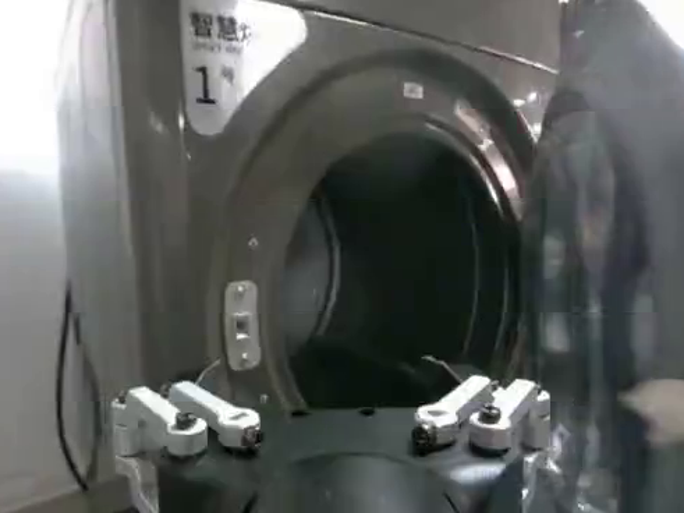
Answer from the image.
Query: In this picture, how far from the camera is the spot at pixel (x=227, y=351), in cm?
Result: 43.2 centimetres
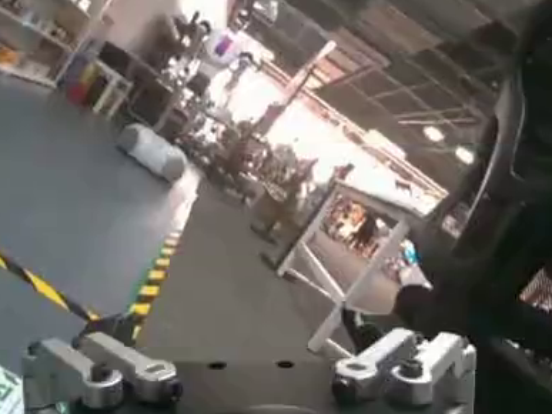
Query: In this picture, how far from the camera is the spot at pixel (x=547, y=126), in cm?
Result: 73.5 centimetres
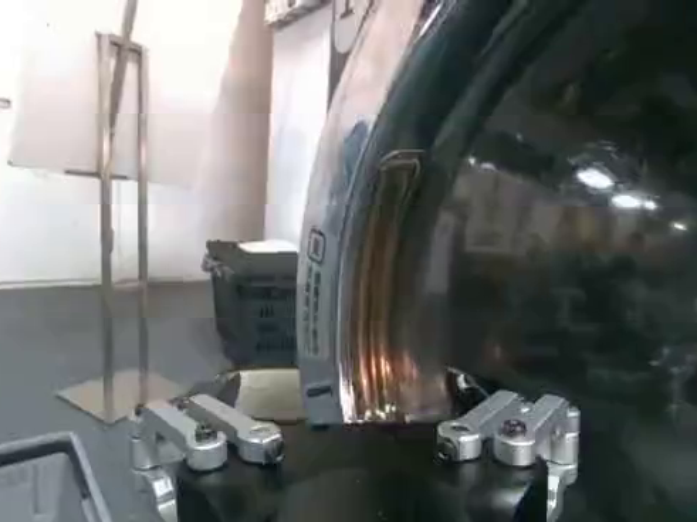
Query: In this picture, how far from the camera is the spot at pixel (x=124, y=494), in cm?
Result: 97.9 centimetres
